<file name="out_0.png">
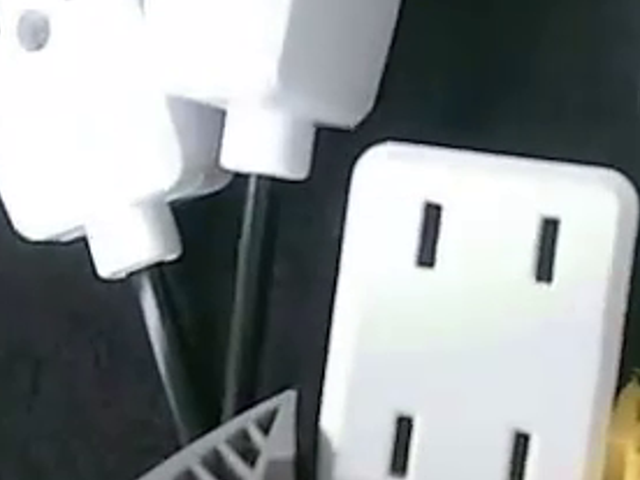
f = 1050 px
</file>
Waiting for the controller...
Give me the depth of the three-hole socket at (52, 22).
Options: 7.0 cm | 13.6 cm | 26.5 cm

13.6 cm

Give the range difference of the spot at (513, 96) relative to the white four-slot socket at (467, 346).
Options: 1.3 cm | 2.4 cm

2.4 cm

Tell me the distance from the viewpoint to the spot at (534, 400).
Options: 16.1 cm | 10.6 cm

10.6 cm

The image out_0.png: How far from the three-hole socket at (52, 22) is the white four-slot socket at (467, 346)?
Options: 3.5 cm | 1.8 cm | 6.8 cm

6.8 cm

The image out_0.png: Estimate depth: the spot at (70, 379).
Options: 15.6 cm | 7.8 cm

15.6 cm

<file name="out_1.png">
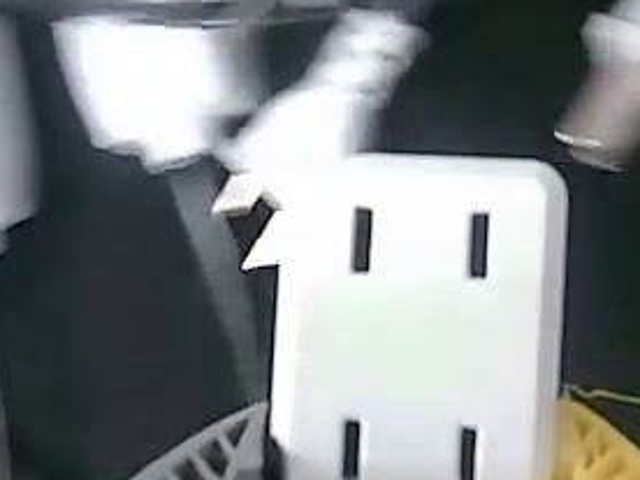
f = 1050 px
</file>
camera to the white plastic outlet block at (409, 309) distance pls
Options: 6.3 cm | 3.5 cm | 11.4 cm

11.4 cm

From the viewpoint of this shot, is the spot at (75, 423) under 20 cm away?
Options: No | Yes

No

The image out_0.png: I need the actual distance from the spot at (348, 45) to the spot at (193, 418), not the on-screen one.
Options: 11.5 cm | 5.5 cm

5.5 cm

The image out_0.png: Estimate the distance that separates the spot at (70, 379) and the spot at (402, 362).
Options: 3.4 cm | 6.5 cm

6.5 cm

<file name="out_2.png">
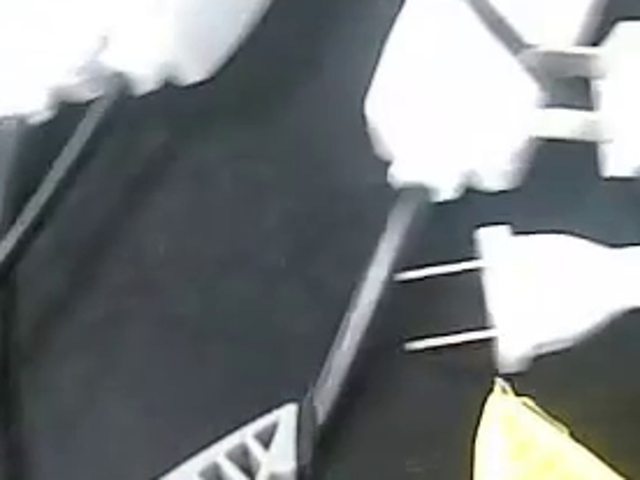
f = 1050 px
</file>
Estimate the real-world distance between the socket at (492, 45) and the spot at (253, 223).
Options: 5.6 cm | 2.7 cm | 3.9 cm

5.6 cm

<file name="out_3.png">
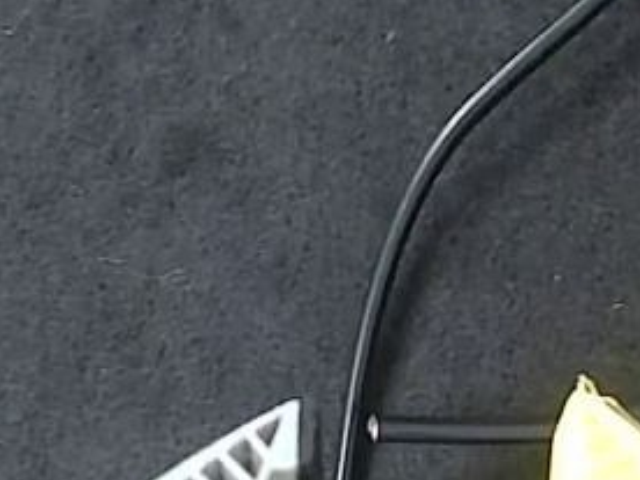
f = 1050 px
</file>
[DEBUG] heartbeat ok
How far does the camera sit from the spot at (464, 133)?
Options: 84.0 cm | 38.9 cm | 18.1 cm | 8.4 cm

18.1 cm

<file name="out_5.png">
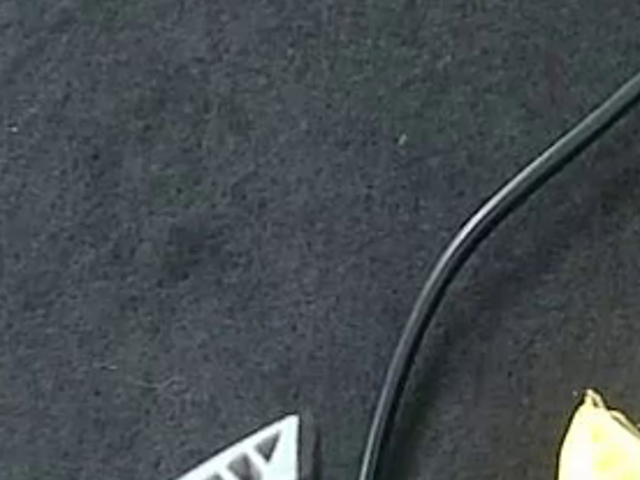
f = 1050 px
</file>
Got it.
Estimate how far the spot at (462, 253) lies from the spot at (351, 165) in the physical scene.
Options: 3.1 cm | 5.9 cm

3.1 cm

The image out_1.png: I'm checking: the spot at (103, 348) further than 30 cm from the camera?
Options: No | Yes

No

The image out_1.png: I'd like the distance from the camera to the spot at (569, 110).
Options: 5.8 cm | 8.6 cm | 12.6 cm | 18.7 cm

18.7 cm

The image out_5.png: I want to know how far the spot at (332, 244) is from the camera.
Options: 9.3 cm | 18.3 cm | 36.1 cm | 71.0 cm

18.3 cm

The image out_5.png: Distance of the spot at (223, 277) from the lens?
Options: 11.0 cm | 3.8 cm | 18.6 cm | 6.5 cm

18.6 cm

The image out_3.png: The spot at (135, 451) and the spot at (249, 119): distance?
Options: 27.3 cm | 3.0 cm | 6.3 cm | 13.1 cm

6.3 cm

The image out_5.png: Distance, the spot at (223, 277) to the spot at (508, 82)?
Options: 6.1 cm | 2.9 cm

6.1 cm

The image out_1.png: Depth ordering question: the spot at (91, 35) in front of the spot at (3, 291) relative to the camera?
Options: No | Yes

Yes

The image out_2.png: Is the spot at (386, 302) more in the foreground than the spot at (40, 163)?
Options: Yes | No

Yes

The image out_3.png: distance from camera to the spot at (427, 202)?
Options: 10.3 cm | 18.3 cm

18.3 cm

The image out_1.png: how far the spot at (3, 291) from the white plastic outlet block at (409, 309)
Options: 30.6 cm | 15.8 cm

15.8 cm

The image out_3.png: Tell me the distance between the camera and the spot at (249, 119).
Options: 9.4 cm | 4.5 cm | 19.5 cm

19.5 cm

